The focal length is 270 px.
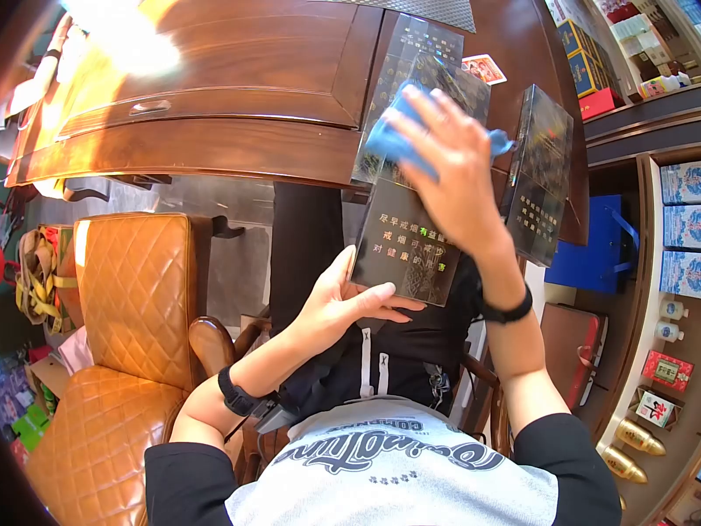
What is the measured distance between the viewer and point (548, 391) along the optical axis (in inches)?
8.62

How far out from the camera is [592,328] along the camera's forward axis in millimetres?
645

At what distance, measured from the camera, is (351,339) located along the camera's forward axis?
1.481ft

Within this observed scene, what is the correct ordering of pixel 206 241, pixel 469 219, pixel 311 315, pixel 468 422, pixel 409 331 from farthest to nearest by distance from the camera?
pixel 468 422, pixel 206 241, pixel 409 331, pixel 311 315, pixel 469 219

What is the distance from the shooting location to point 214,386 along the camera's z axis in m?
0.266

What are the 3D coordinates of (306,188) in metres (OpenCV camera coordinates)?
(-0.070, -0.116, 0.408)

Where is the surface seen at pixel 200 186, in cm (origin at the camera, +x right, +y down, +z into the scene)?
(-62.2, -30.6, 94.9)

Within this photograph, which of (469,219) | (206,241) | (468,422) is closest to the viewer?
(469,219)

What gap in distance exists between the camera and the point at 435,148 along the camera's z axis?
0.684 ft

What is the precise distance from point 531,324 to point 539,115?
12.18 inches

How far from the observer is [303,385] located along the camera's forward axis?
0.377m

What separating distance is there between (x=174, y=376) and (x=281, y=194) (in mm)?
531

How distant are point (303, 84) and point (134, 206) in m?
1.068

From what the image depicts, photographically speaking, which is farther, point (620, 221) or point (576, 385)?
point (576, 385)

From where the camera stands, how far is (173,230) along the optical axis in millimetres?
504

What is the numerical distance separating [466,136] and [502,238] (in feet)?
0.340

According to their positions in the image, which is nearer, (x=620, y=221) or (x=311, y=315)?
(x=311, y=315)

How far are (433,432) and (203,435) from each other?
0.867 feet

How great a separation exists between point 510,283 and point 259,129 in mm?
319

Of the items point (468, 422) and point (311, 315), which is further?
point (468, 422)

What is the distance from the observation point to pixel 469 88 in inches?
9.75

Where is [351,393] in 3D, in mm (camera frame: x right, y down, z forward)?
(-2, 184, 351)

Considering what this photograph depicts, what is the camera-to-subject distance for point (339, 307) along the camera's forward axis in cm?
24.2
